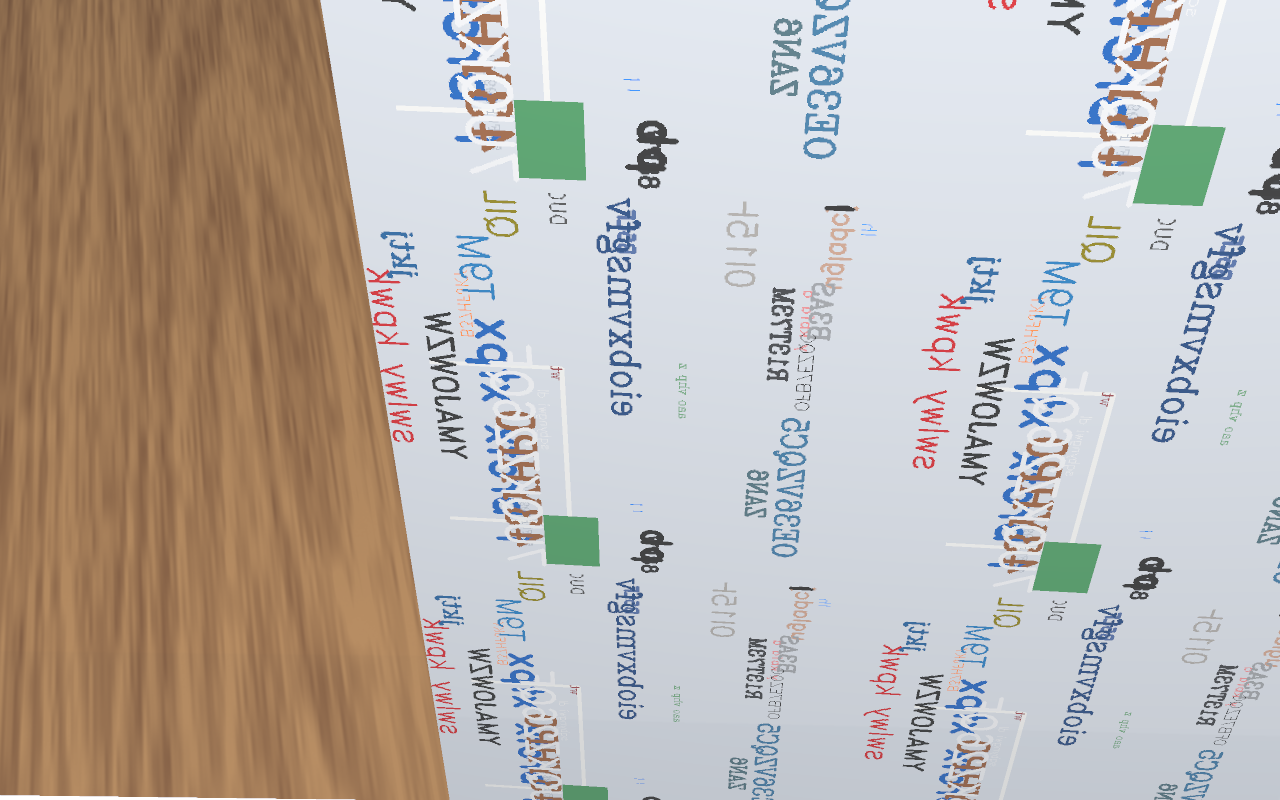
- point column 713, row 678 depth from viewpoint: 13 inches
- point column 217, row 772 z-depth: 17 inches
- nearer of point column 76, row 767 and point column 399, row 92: point column 399, row 92
